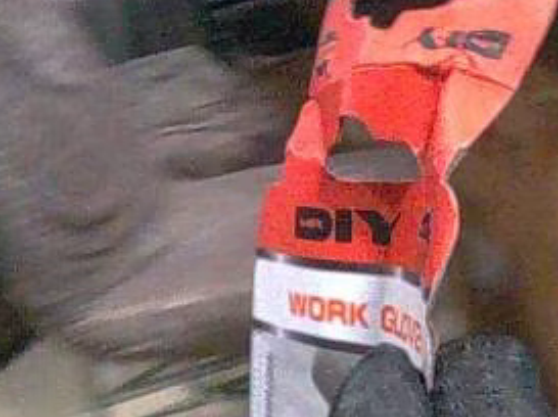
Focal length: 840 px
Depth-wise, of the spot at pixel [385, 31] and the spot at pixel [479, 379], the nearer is the spot at pixel [479, 379].
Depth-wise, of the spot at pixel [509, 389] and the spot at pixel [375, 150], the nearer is the spot at pixel [509, 389].
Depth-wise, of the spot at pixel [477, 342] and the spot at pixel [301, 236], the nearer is the spot at pixel [477, 342].
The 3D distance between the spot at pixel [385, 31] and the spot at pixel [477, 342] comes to 1.7 inches.
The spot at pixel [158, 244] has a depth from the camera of 39.3 inches.
